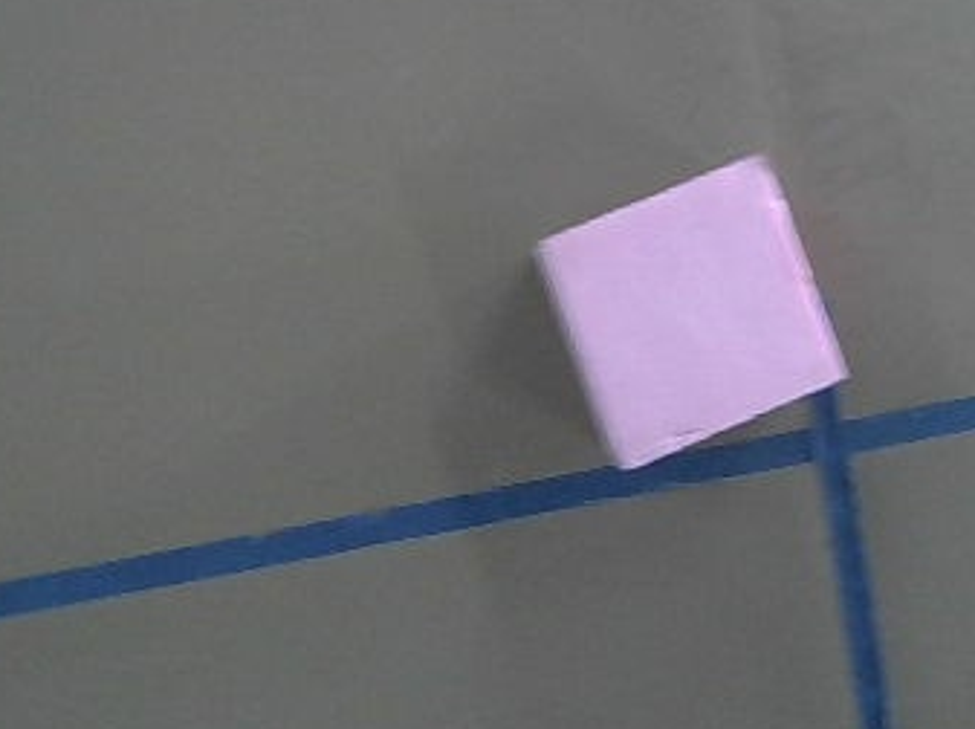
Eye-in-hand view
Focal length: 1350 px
Determine the physical width of the pink block.
a. 13.5cm
b. 6.3cm
c. 29.0cm
Answer:
b. 6.3cm
camera to the pink block distance pls
a. 58.0cm
b. 33.6cm
Answer:
b. 33.6cm
